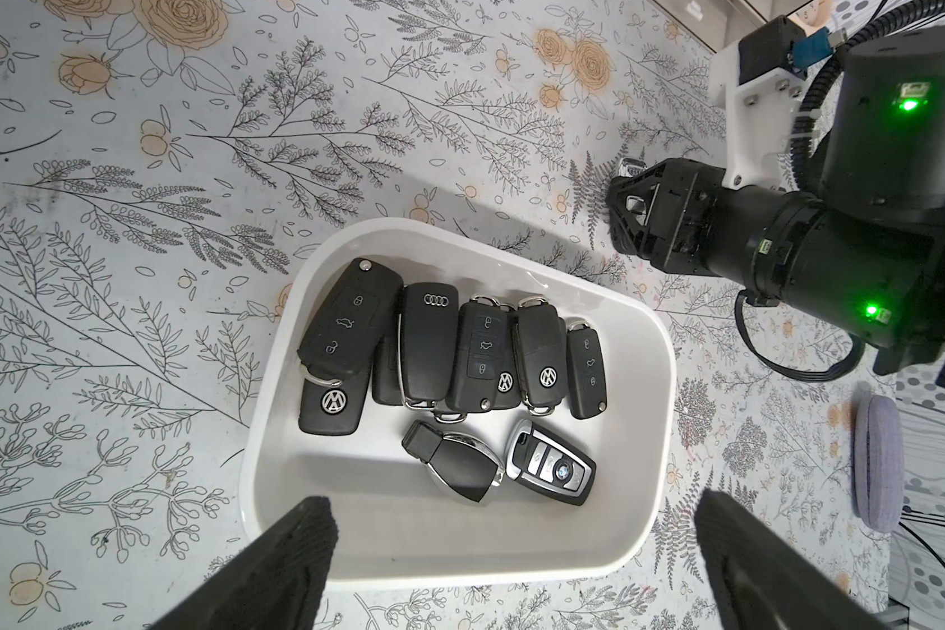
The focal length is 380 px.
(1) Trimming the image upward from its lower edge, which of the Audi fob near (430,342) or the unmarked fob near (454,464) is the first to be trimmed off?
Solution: the unmarked fob
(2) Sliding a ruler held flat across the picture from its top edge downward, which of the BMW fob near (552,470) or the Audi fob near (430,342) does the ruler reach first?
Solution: the Audi fob
